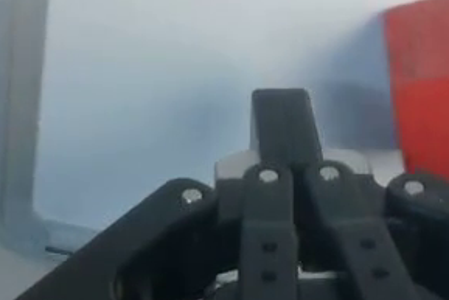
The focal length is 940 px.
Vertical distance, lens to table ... 11.0 inches
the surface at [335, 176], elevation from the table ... 4.5 inches
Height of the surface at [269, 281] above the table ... 6.1 inches
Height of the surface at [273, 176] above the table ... 4.4 inches
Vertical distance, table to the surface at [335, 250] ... 5.6 inches
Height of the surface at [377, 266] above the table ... 5.9 inches
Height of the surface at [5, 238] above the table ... 0.0 inches
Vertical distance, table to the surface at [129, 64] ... 0.0 inches
